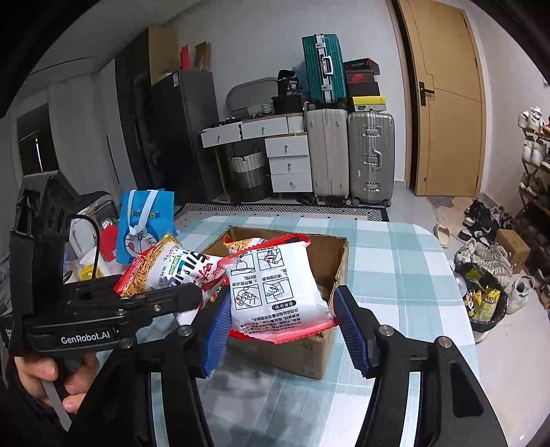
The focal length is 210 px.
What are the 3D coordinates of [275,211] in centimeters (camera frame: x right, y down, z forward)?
(-8.8, -24.7, 190.8)

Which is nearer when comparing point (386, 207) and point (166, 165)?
point (386, 207)

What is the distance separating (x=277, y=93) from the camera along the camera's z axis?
1743 millimetres

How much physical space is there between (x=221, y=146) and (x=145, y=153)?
1285mm

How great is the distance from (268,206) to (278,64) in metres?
1.543

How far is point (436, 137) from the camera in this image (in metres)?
1.496

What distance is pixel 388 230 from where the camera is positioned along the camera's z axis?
1.679 ft

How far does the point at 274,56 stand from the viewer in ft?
5.238

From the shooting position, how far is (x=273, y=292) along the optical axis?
0.117m

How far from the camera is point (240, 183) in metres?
2.079

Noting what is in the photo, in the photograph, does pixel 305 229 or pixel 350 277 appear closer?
pixel 350 277

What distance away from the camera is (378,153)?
148.6 cm

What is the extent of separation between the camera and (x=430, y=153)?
160.7cm

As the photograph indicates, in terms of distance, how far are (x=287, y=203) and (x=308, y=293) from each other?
1.935m

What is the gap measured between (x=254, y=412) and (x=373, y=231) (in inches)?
19.03

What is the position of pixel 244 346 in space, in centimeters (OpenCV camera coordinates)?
(-5.4, 14.6, 25.7)

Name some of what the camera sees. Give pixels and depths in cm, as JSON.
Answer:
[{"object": "blue cartoon bag", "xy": [143, 224], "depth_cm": 58.7}, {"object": "box", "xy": [320, 351], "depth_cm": 18.3}]

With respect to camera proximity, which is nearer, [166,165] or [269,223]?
[269,223]
